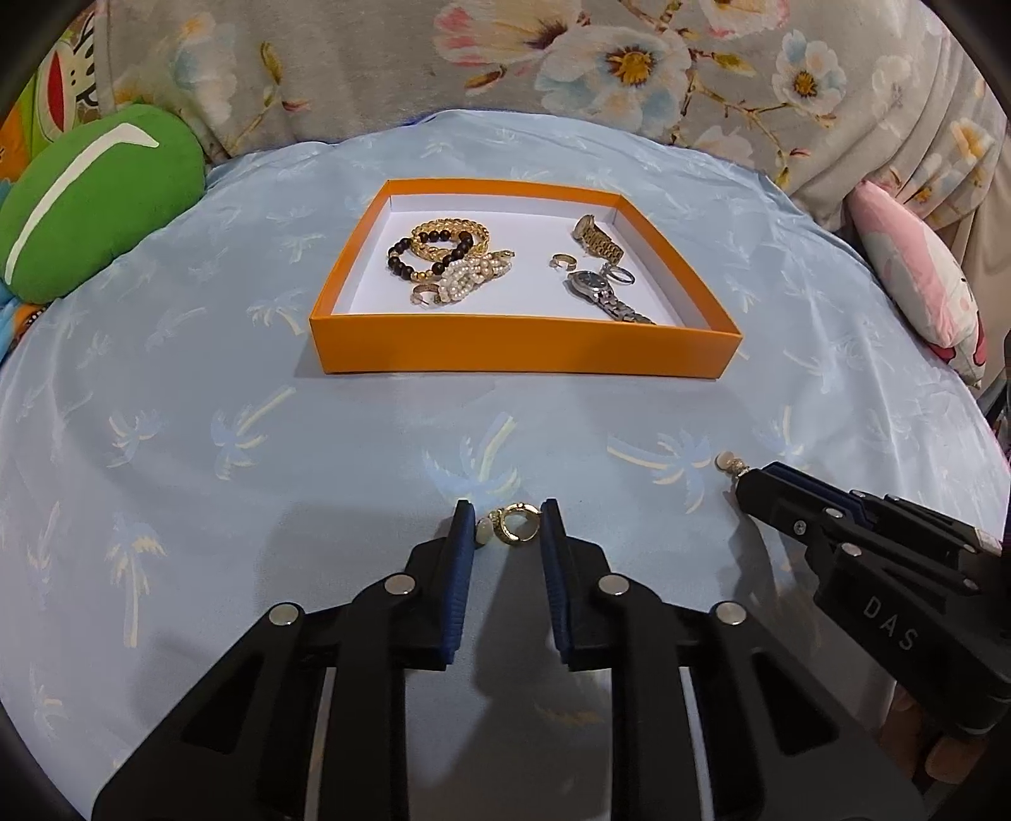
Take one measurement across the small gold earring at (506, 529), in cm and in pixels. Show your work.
Real span ≈ 1.4 cm
Edge pixels: (506, 505), (507, 544)
Span in pixels = √((507 − 506)² + (544 − 505)²) = 39 px
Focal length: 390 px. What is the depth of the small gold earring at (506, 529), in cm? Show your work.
Depth = focal length × real span / span in pixels = 390 × 1.4 / 39 = 14.0 cm
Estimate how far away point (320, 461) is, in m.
0.138
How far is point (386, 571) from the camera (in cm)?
11.5
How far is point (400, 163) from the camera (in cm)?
35.8
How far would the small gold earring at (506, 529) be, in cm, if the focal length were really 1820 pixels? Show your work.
Depth = focal length × real span / span in pixels = 1820 × 1.4 / 39 = 65.3 cm
